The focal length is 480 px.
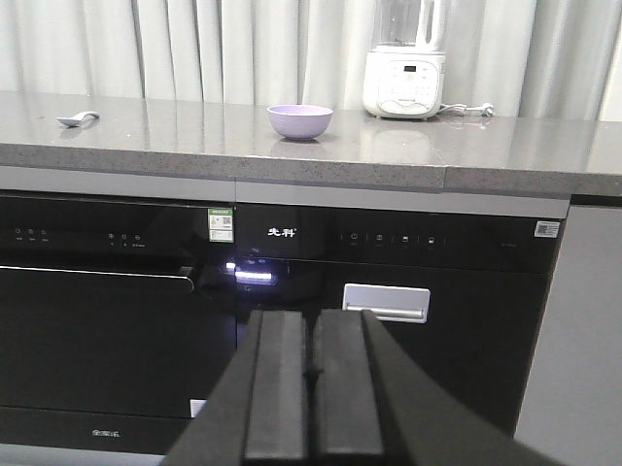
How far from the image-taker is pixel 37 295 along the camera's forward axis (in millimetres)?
946

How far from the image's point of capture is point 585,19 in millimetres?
1331

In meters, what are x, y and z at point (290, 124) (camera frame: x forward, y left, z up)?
(0.925, 0.039, 0.178)

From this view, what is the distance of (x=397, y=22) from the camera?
128.3 centimetres

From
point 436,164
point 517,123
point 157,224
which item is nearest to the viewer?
point 436,164

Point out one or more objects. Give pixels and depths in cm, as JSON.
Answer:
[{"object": "spoon", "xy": [76, 119], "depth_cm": 98.8}, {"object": "bowl", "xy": [299, 121], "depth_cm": 92.0}]

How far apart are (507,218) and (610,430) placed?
541 mm

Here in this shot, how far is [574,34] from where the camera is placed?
1349mm

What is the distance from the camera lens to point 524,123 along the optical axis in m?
1.279

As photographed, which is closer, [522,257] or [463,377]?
[522,257]

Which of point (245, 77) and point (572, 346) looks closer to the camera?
point (572, 346)

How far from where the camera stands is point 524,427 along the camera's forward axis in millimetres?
1010

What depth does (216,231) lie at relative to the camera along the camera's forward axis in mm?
886

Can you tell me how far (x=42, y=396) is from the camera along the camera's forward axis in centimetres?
103.8

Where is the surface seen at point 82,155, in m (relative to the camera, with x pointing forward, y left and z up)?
(0.850, 0.400, 0.108)

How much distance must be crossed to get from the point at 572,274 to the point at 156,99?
1172 millimetres

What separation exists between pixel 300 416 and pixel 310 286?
2.780 feet

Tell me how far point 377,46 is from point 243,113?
1.287 feet
